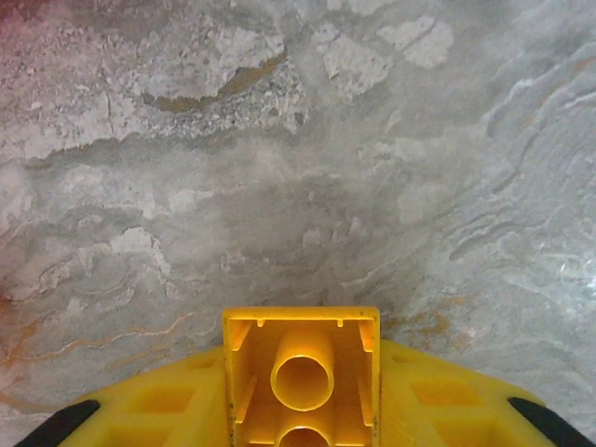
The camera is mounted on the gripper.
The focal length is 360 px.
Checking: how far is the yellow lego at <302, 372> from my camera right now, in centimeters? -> Roughly 8.6 cm.
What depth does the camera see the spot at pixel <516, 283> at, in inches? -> Roughly 3.5 in.
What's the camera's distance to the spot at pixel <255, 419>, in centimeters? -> Roughly 8.7 cm.
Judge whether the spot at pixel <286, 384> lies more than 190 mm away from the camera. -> No.
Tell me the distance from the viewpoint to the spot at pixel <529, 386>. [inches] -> Roughly 3.6 in.
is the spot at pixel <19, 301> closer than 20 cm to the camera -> Yes.
